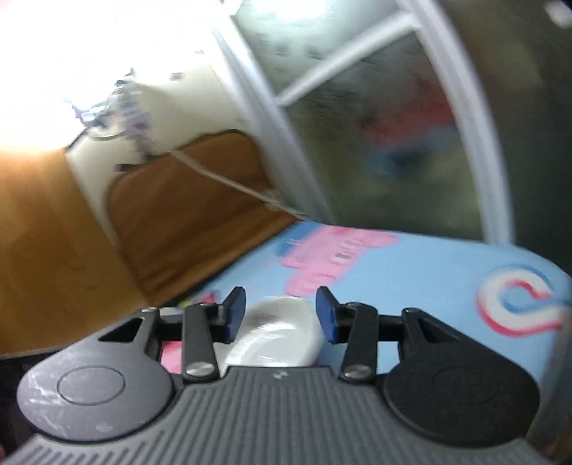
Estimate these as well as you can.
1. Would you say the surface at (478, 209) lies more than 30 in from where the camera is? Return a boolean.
False
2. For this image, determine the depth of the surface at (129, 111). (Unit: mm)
470 mm from the camera.
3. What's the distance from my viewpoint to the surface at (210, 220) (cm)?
58.9 cm, roughly.
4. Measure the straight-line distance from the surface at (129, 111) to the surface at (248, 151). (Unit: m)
Around 0.303 m, point to point.
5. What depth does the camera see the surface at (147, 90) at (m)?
Approximately 0.514 m.
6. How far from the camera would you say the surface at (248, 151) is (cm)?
The camera is 62.5 cm from the surface at (248, 151).
